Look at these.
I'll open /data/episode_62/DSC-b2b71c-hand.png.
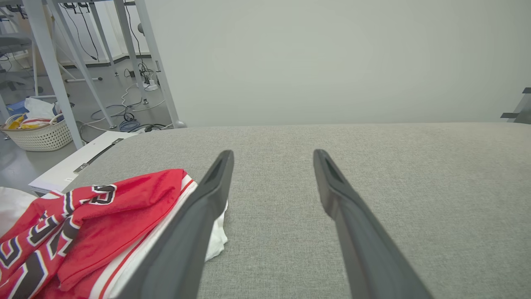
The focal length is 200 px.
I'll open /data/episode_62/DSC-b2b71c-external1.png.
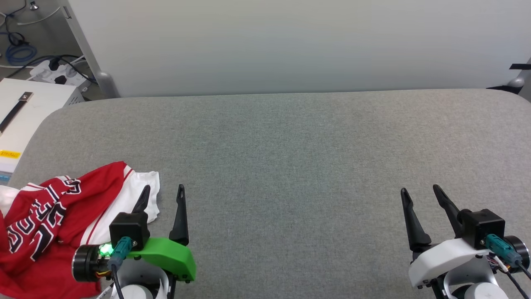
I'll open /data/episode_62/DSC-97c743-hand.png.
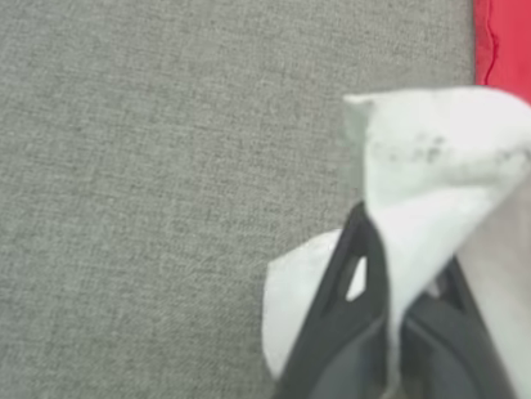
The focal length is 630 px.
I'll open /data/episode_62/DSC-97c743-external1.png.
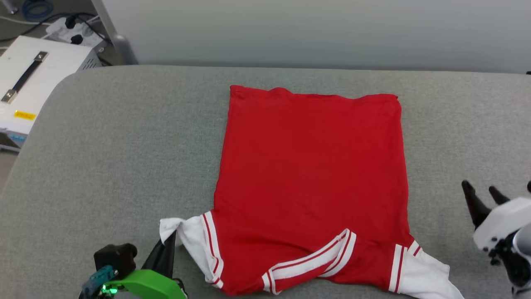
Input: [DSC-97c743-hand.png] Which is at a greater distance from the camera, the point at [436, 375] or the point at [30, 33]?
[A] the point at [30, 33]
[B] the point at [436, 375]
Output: A
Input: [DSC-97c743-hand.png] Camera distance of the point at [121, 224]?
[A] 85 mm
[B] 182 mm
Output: B
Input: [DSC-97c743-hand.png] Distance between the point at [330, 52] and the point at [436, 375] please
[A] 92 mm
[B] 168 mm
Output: B
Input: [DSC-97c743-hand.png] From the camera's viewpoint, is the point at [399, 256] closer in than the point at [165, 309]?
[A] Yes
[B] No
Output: A
